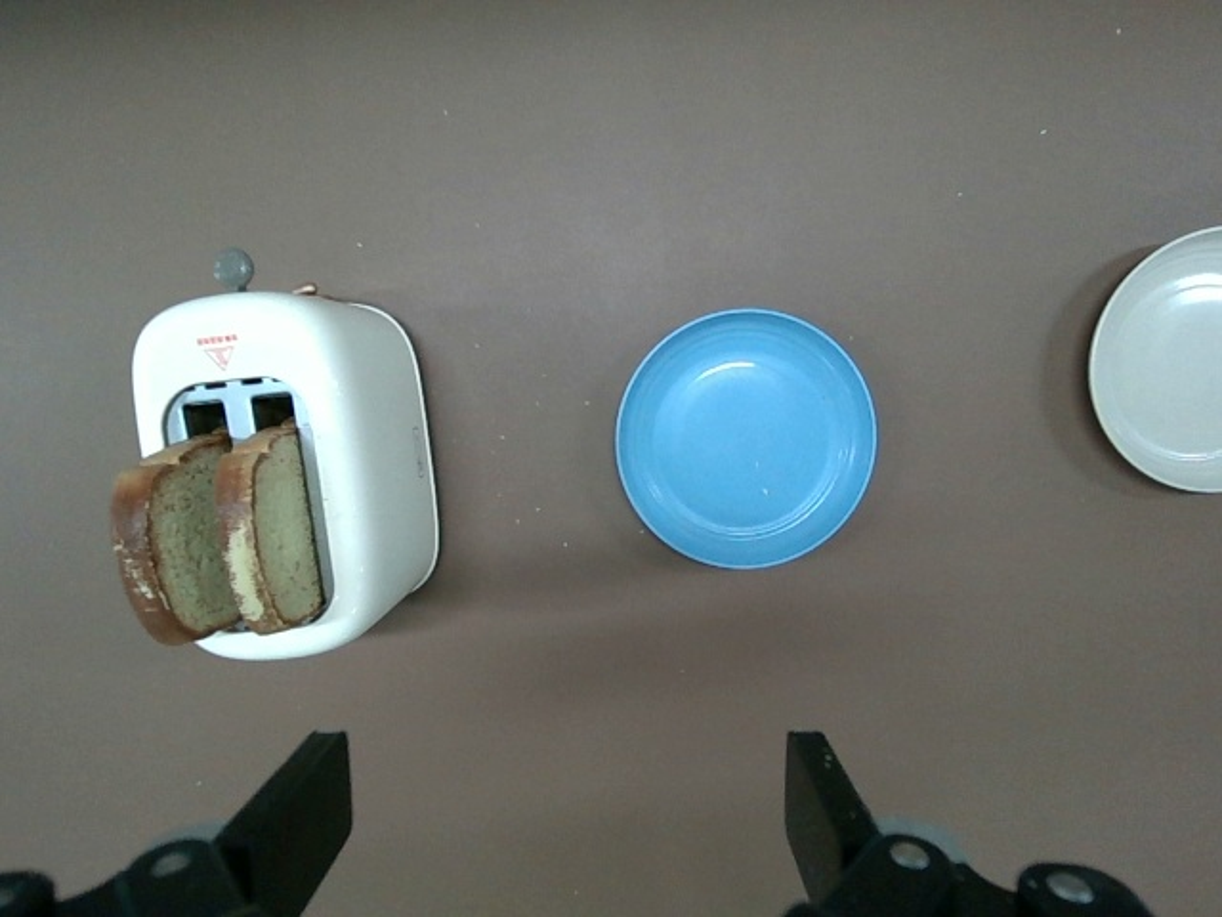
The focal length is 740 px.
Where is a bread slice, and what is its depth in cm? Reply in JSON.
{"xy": [163, 511], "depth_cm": 37.5}
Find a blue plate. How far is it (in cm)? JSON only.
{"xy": [745, 430], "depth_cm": 57.9}
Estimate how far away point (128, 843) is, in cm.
64.4
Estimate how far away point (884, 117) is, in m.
0.555
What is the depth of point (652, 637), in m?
0.608
